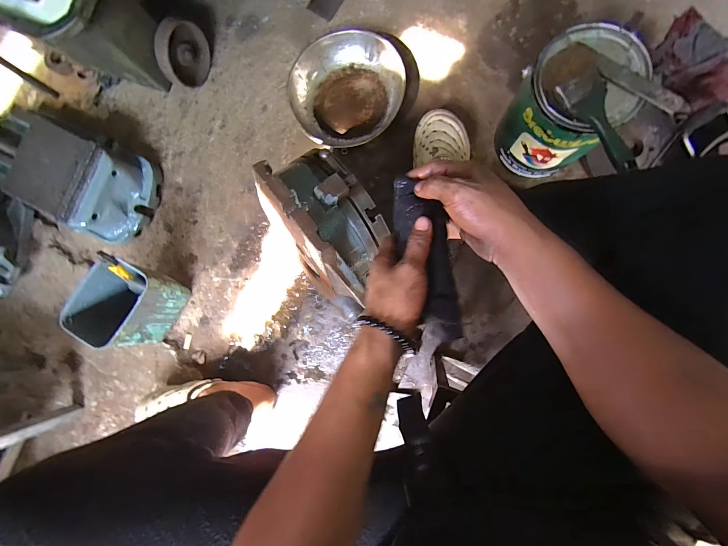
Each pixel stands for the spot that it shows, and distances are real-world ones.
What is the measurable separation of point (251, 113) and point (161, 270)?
0.44m

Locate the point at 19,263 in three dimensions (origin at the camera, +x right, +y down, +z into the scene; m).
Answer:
(-0.851, -0.024, 0.794)

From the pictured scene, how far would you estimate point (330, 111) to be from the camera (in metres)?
0.76

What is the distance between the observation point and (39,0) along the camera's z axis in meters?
0.56

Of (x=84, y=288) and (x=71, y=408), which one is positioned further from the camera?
(x=71, y=408)

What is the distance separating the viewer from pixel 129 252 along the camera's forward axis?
80.2 centimetres

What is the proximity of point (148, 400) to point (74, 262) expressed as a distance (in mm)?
424

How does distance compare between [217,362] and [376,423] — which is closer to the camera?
[376,423]

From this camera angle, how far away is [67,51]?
2.399ft

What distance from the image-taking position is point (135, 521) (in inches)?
9.73

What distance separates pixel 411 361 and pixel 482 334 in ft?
0.51

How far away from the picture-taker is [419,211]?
12.85 inches

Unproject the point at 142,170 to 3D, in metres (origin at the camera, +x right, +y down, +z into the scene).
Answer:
(-0.531, -0.246, 0.771)

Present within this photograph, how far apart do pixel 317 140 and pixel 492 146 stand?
38.2 cm

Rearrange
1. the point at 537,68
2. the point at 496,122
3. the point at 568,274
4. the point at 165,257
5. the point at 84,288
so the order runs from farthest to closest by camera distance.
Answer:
1. the point at 165,257
2. the point at 496,122
3. the point at 84,288
4. the point at 537,68
5. the point at 568,274

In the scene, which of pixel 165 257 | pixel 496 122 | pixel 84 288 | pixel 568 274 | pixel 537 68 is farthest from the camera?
pixel 165 257

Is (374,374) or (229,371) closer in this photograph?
(374,374)

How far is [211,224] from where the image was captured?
0.78 m

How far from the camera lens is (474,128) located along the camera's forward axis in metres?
0.72

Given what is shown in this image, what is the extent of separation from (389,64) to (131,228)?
28.21 inches

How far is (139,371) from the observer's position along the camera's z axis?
76.2cm

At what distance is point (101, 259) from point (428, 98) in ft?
2.53

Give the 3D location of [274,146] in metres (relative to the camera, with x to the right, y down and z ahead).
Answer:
(-0.215, -0.304, 0.771)
